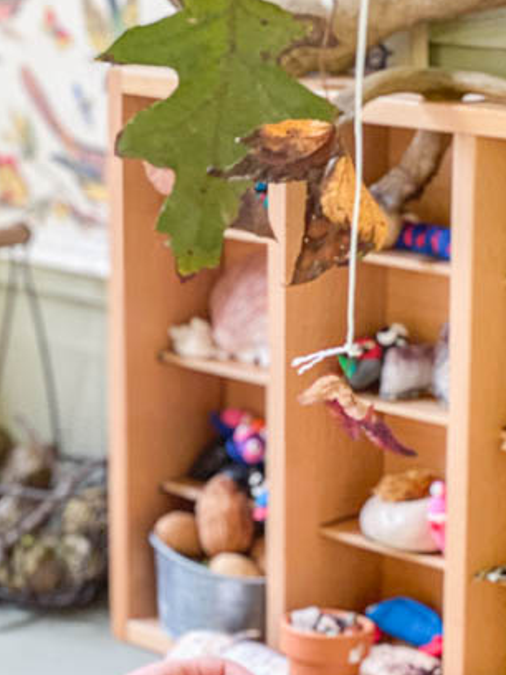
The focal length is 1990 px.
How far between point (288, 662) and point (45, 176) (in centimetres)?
64

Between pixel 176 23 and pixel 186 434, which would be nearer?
pixel 176 23

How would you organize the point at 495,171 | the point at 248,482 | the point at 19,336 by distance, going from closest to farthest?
the point at 495,171 < the point at 248,482 < the point at 19,336

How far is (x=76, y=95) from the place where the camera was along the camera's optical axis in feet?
6.13

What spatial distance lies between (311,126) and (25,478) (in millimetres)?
799

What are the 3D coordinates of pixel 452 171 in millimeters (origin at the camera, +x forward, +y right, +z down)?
(1455, 144, -120)

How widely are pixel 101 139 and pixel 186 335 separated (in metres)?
0.30

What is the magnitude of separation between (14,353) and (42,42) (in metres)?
0.31

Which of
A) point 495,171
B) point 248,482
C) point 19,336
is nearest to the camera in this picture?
point 495,171

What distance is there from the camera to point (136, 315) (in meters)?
1.62

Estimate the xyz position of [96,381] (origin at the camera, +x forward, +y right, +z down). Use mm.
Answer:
(1913, -150, 42)

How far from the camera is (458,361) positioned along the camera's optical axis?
1.35 meters

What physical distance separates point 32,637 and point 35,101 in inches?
21.3

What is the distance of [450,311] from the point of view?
138cm

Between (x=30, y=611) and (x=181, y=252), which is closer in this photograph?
(x=181, y=252)

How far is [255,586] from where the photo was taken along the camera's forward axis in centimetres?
155

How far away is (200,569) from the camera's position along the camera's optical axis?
5.16ft

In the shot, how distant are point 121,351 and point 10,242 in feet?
0.73

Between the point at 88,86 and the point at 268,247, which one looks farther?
the point at 88,86

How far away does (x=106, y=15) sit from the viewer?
1814 millimetres

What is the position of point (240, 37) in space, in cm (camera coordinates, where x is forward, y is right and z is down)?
(107, -1, -16)

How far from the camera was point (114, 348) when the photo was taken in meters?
1.62

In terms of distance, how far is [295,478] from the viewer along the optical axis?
149 cm
